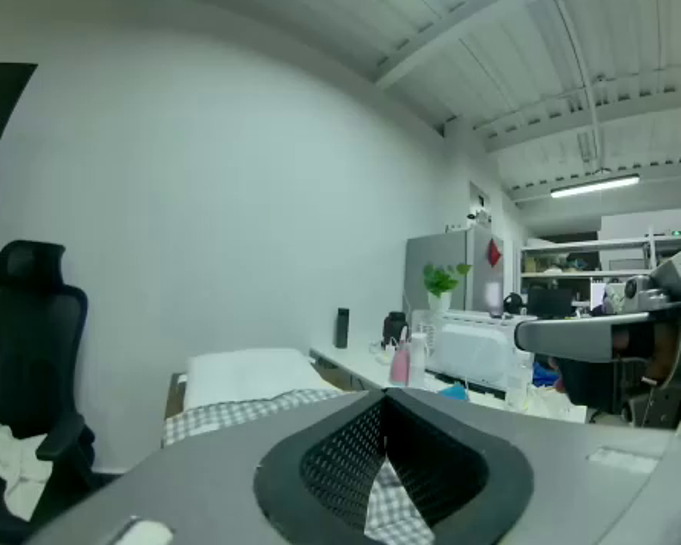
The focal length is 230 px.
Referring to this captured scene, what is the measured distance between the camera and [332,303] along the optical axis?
4.276ft

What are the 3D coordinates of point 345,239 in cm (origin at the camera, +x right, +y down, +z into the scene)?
(2.5, -19.4, 135.6)

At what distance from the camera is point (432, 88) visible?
5.156ft

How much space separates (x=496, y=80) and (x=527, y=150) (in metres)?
1.23

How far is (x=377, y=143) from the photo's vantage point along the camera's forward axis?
1507 millimetres

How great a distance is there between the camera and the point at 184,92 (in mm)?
872

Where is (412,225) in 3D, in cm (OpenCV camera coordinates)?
(54.1, -35.7, 167.0)

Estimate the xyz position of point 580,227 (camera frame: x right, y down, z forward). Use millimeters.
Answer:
(4426, -844, 2908)

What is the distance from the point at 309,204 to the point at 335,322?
0.68m

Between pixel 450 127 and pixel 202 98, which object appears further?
pixel 450 127

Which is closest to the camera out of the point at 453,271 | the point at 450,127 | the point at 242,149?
the point at 453,271

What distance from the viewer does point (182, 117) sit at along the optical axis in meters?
0.89

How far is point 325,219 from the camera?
129.0 centimetres

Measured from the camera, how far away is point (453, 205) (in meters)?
1.80

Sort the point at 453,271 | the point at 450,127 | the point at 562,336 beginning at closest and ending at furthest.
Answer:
1. the point at 562,336
2. the point at 453,271
3. the point at 450,127

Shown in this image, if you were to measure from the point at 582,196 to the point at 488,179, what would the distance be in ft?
7.64

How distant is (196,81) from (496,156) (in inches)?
114.42

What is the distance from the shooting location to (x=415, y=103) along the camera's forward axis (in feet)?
5.84

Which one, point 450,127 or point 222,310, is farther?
point 450,127

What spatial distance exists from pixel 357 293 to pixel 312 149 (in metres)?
0.89

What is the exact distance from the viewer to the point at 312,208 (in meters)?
1.25

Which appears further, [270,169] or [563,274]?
[563,274]

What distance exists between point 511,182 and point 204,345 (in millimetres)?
4096
